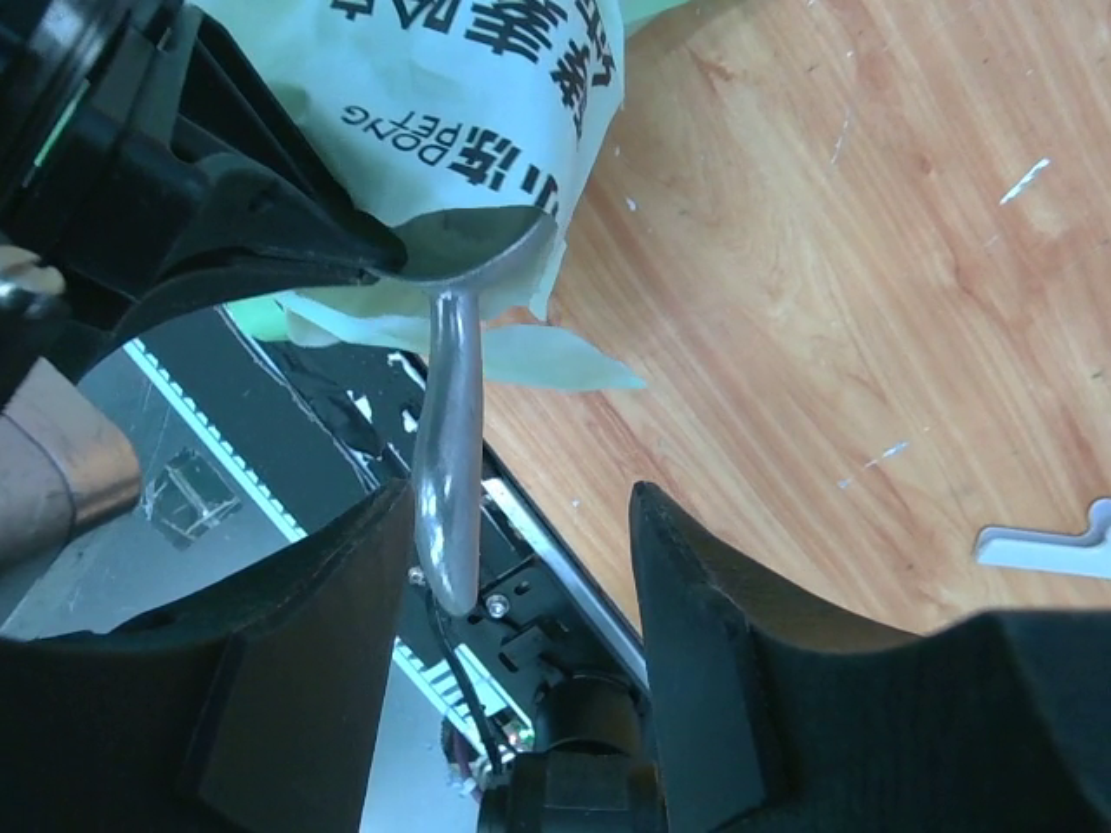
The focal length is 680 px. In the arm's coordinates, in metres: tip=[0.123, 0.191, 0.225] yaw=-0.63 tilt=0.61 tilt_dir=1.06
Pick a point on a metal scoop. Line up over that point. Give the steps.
Metal scoop: at (464, 250)
Spot straight below the gripper: (570, 342)
Offset right in the image ≈ -0.023 m
Offset up in the image ≈ 0.052 m
Image right, in the arm's axes = (cos(yaw), sin(yaw)) = (cos(-0.63), sin(-0.63)) = (0.808, -0.589)
Image up, in the arm's axes = (-sin(yaw), cos(yaw)) = (0.589, 0.808)
Move = offset right × image right + offset up × image up = -0.023 × (0.808, -0.589) + 0.052 × (0.589, 0.808) = (0.012, 0.056) m
New position = tip + move = (0.123, 0.191) + (0.012, 0.056) = (0.135, 0.247) m
Length of the move = √(0.012² + 0.056²) = 0.057 m
Lined up before moving (within 0.02 m)? 0.057 ≥ 0.02, so no
